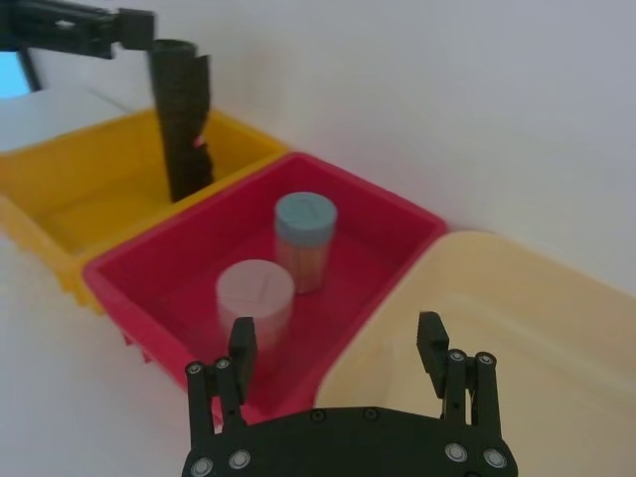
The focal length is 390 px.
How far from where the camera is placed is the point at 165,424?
0.26 meters

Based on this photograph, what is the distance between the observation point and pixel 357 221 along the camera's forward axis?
0.40m

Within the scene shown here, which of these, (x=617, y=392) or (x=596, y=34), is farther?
(x=617, y=392)

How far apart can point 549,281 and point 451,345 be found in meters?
0.10

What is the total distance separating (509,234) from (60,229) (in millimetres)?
422

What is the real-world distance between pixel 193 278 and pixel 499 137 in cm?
28.2

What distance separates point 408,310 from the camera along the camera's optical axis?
1.069 feet

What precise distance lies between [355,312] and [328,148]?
0.17m

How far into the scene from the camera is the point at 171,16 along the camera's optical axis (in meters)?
0.45

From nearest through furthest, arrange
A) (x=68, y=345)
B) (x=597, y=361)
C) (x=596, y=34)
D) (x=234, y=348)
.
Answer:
(x=234, y=348)
(x=596, y=34)
(x=68, y=345)
(x=597, y=361)

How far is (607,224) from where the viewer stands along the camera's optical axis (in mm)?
286

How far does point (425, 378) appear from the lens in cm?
31.0

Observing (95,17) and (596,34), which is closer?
(95,17)

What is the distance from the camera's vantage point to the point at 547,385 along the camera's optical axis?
317mm

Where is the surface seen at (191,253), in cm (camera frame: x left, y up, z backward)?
(11.0, -1.4, -34.0)

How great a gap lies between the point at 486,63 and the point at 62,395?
1.256 ft

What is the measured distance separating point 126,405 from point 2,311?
14.2 cm

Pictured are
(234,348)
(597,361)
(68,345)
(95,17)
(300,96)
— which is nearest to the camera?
(234,348)

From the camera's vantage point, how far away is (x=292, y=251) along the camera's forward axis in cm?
32.1

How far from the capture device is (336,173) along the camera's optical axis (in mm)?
393

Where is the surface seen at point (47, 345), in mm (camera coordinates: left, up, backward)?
(207, -82, -297)

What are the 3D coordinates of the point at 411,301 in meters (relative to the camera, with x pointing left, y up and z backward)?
(-0.077, -0.052, -0.322)
